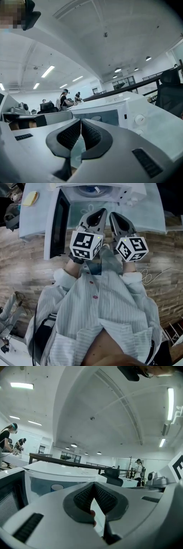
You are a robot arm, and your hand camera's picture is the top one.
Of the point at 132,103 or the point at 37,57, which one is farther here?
the point at 37,57

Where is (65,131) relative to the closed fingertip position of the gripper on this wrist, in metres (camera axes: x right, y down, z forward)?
(-0.009, 0.002, -0.044)

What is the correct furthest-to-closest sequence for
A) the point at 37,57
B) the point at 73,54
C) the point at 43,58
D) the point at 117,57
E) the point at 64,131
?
1. the point at 117,57
2. the point at 43,58
3. the point at 37,57
4. the point at 73,54
5. the point at 64,131

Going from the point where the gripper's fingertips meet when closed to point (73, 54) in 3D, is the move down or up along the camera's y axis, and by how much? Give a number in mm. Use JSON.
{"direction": "up", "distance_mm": 1010}

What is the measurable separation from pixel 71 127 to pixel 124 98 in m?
0.244

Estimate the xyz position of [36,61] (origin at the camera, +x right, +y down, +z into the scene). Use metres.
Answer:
(-2.754, -1.643, 1.734)

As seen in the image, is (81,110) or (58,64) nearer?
(81,110)

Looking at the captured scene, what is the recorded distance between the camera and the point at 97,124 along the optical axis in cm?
8.3

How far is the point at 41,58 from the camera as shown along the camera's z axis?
70.63 inches

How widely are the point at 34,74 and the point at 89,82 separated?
471.5cm

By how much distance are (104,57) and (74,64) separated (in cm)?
219.4

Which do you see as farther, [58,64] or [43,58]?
[58,64]

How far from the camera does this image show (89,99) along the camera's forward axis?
1108 mm

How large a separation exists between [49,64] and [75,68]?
2.049 m

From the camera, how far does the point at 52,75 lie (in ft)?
11.577

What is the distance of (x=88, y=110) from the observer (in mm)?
281

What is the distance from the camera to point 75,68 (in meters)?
4.092

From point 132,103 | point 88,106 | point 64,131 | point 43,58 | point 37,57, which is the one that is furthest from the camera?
point 43,58

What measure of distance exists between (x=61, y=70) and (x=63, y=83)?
1.979 metres

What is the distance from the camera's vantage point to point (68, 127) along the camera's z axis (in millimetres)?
67

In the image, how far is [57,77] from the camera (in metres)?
4.146

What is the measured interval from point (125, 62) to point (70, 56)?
5.349 meters

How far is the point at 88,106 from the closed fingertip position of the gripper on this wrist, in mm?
190

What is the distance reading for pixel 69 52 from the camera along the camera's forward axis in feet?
3.519

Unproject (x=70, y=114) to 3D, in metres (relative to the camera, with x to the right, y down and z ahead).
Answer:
(-0.047, 0.053, 0.110)

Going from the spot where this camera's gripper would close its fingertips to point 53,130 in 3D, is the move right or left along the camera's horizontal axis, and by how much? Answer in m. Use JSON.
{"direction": "left", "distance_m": 0.024}

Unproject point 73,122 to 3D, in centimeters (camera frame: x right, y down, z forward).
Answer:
(-3.1, 5.5, 8.5)
